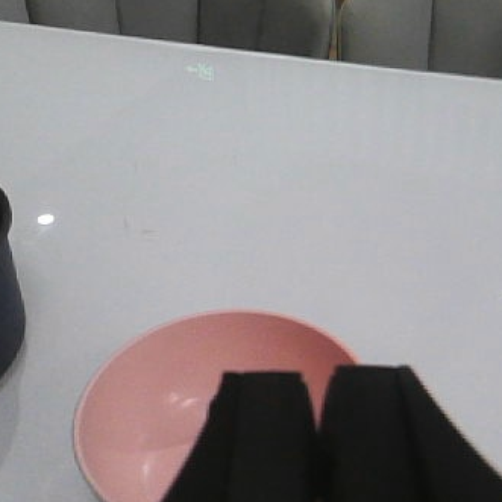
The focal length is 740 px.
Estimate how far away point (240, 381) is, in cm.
11.1
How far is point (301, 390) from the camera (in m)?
0.11
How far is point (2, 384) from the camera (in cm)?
42.4
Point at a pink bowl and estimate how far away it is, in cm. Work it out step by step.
Location: (141, 413)
Edges: (81, 467), (310, 325)
Apparent size = √((310 − 81)² + (467 − 325)²) = 269 px
True size ≈ 13.0 cm
Distance from the camera = focal length × true size ÷ apparent size = 740 × 13.0 ÷ 269 = 35.8 cm
